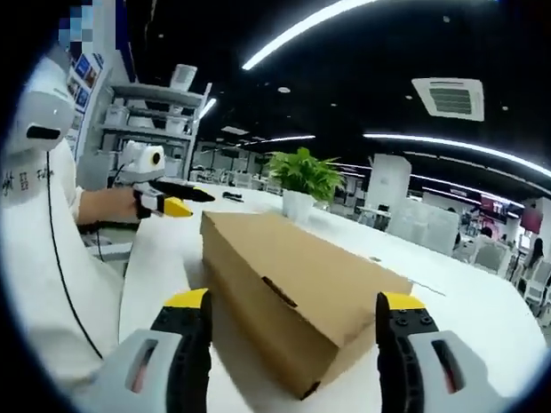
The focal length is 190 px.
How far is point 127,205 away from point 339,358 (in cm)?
39.2

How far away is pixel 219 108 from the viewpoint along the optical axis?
4.30 metres

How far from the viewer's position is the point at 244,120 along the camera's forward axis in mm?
4818

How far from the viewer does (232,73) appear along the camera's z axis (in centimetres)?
268.2

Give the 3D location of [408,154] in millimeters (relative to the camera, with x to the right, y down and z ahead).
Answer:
(3438, -1407, 3845)

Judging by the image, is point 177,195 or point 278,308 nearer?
point 278,308

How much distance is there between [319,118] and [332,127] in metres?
0.46

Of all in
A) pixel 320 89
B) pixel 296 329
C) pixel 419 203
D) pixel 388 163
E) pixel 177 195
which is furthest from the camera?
pixel 388 163

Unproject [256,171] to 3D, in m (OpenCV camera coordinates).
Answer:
(-0.568, -1.026, 5.470)

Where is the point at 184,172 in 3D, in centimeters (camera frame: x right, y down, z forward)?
(-119.2, -44.3, 221.1)

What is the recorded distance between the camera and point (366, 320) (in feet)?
0.32

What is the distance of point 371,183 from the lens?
14.698 feet

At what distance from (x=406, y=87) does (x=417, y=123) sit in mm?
1021

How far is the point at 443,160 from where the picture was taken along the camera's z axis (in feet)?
10.58

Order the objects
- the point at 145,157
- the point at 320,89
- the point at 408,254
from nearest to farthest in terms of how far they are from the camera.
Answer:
1. the point at 145,157
2. the point at 408,254
3. the point at 320,89

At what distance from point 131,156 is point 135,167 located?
1.07 inches

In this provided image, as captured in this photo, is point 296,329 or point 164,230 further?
point 164,230

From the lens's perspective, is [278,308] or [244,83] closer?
[278,308]

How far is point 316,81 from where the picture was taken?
2487 mm

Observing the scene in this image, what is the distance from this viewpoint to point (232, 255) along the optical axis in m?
0.19

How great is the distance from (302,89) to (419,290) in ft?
11.26

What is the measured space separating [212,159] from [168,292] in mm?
5765

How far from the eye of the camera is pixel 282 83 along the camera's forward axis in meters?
2.82
